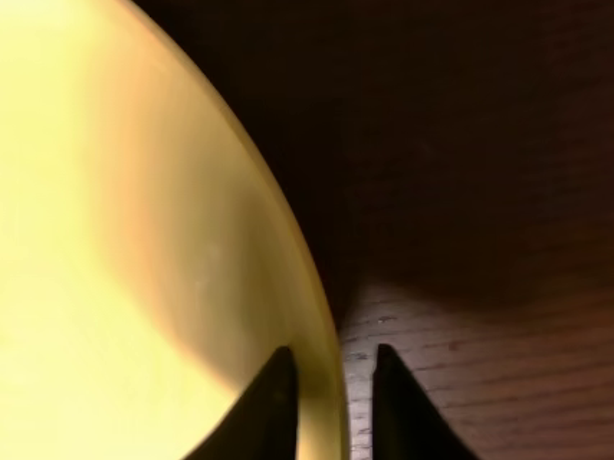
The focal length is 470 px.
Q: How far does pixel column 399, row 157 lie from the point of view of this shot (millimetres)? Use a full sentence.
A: Relative to the camera, pixel column 399, row 157 sits at a depth of 110 mm.
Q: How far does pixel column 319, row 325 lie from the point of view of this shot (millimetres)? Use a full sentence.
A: Relative to the camera, pixel column 319, row 325 sits at a depth of 97 mm.
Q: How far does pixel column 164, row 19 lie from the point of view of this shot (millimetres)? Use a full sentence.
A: Relative to the camera, pixel column 164, row 19 sits at a depth of 112 mm.
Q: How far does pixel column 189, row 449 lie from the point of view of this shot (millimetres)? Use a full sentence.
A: Relative to the camera, pixel column 189, row 449 sits at a depth of 115 mm.
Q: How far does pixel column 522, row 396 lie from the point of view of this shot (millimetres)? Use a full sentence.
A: Relative to the camera, pixel column 522, row 396 sits at a depth of 118 mm.
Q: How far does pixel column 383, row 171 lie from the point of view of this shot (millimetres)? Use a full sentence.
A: Relative to the camera, pixel column 383, row 171 sits at a depth of 112 mm.
